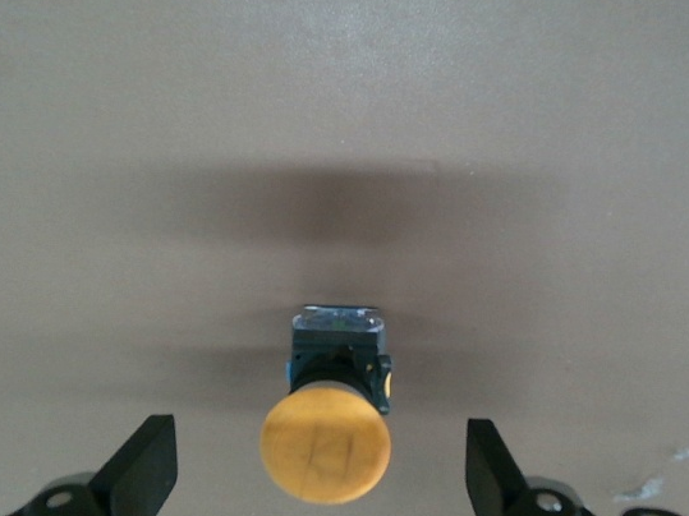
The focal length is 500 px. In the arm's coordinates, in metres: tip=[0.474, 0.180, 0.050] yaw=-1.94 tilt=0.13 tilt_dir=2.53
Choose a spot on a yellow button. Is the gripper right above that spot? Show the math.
Yellow button: at (325, 446)
Where the gripper would land: (326, 430)
Error right in the picture ≈ 0.001 m
Error up in the picture ≈ 0.011 m (measured in the arm's xy plane; from this camera angle, the point appears below the landing spot)
Picture right, in the arm's axes = (cos(yaw), sin(yaw)) = (cos(-1.94), sin(-1.94)) = (-0.361, -0.933)
Picture up, in the arm's axes = (-sin(yaw), cos(yaw)) = (0.933, -0.361)
Move = error right × picture right + error up × picture up = 0.001 × (-0.361, -0.933) + 0.011 × (0.933, -0.361) = (0.010, -0.005) m
Goal = tip + move = (0.474, 0.180) + (0.010, -0.005) = (0.484, 0.175) m
Length of the move = √(0.010² + (-0.005)²) = 0.011 m
Lined up (within 0.02 m)? 0.011 < 0.02, so yes
